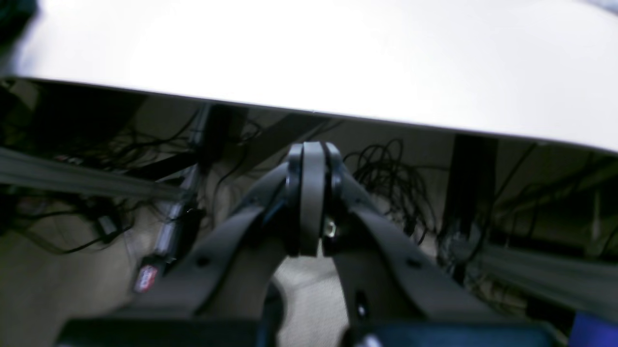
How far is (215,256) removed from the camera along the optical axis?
2.49 inches

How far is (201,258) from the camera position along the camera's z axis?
63 millimetres

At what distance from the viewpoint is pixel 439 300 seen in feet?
0.175

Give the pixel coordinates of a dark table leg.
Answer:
[470, 183]

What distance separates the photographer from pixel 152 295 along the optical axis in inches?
2.08

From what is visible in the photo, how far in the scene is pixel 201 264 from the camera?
0.202 ft

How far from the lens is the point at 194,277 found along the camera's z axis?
0.057m
